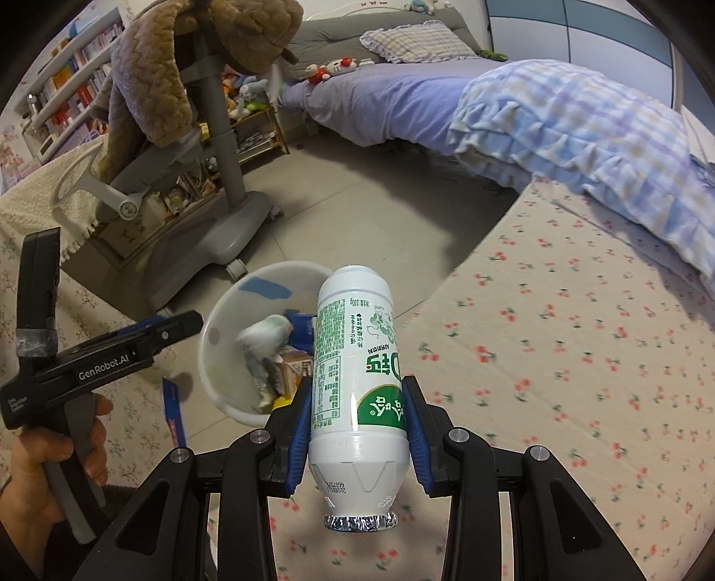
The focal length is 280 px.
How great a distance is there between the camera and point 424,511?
0.146 meters

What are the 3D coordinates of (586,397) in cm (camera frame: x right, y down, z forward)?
(18.0, 6.6, 15.6)

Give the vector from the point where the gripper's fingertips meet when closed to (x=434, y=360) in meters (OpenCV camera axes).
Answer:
(0.057, 0.000, 0.078)

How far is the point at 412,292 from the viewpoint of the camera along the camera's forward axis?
0.639 m

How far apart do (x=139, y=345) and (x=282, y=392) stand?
18.8 cm

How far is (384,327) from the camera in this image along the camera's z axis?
11.3 cm

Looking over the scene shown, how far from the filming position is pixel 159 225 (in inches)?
47.93

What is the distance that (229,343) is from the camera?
0.314 m

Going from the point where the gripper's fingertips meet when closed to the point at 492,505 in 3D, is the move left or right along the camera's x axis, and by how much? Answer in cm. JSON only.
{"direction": "right", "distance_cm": 3.0}

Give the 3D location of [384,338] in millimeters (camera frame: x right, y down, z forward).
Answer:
(10, 10, 110)

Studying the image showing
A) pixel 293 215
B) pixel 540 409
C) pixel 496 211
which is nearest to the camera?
pixel 540 409

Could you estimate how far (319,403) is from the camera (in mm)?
96

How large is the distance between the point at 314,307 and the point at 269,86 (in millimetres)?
1590

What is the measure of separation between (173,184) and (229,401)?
1.549 m

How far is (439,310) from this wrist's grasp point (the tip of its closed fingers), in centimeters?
12.9

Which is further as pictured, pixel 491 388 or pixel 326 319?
pixel 491 388

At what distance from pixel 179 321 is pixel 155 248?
3.566 ft

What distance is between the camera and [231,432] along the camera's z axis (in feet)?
1.735

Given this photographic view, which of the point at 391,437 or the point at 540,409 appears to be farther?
the point at 540,409

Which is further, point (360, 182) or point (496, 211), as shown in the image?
point (360, 182)

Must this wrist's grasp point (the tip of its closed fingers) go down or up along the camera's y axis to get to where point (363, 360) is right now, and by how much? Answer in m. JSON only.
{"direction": "up", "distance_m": 0.019}

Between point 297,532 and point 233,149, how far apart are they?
0.964 m

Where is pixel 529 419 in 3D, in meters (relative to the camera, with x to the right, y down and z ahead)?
(0.124, 0.077, 0.163)

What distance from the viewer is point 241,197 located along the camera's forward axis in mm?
842

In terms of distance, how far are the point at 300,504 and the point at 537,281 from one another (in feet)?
0.919

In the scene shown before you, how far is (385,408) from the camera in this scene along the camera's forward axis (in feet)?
0.302

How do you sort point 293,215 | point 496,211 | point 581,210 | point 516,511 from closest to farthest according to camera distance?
point 516,511, point 581,210, point 496,211, point 293,215
